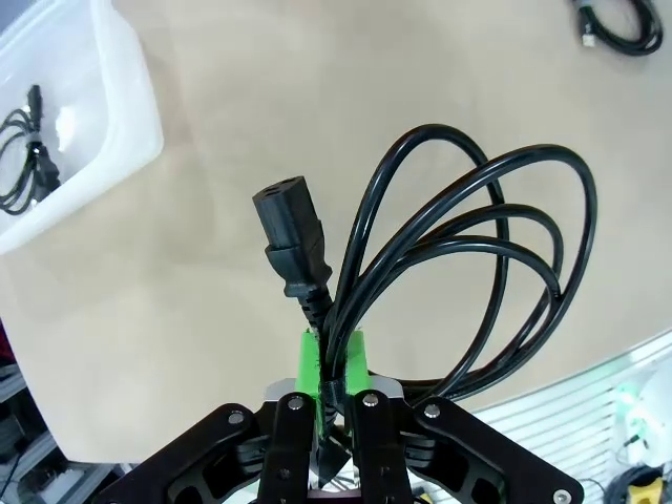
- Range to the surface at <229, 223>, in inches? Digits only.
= 14.2
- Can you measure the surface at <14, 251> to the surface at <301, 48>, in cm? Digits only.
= 45.6
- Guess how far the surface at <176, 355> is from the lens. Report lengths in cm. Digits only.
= 39.0
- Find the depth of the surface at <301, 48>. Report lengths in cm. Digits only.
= 32.8
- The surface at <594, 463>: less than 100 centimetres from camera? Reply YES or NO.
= YES.
